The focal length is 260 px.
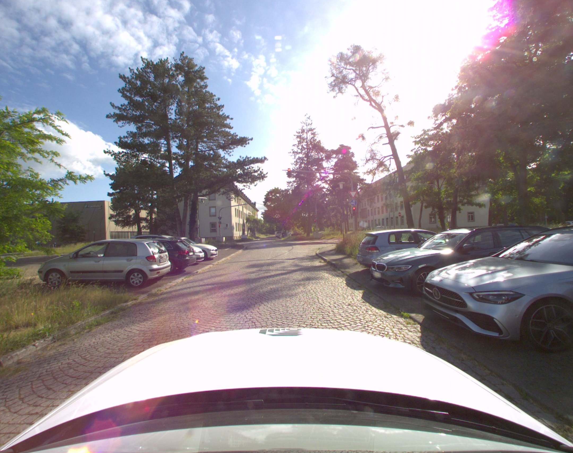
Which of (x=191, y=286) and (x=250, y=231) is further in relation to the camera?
(x=250, y=231)

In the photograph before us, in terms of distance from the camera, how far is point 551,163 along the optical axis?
28.8 ft

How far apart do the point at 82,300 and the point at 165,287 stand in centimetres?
266

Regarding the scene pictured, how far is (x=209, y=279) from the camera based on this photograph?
9.05 metres

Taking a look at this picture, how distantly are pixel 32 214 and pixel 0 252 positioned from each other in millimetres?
1886

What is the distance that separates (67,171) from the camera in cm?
939

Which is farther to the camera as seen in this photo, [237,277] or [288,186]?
[288,186]

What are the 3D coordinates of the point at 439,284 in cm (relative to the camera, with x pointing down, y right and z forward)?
(88, 232, 402)

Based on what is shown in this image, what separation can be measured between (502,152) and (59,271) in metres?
15.5

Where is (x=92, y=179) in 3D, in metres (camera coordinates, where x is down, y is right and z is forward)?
(-1.88, -7.89, 10.17)

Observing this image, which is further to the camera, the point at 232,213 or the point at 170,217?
the point at 232,213

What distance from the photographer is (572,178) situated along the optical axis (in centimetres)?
862

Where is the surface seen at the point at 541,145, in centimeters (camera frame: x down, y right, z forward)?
(-258, 823, 877)

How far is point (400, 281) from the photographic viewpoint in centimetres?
597

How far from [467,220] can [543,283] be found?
214 ft

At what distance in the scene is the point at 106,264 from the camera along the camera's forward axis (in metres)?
7.63

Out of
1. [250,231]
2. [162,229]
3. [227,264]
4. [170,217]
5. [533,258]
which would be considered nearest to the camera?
[533,258]

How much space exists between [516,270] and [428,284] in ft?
3.69

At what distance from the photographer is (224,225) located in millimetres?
56559

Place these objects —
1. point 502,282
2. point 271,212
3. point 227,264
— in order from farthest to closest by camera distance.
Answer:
point 271,212
point 227,264
point 502,282

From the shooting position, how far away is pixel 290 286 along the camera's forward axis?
287 inches

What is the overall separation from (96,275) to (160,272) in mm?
1808

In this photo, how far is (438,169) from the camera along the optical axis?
31201 mm
